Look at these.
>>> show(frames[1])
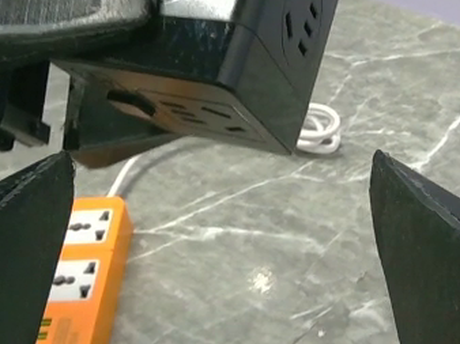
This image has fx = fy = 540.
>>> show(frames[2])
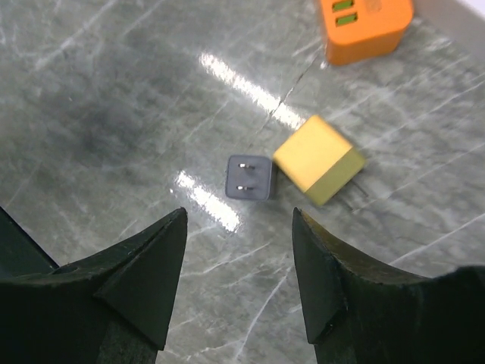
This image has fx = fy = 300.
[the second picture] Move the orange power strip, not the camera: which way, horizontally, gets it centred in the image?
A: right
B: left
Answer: B
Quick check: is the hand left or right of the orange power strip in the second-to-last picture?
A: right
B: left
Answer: A
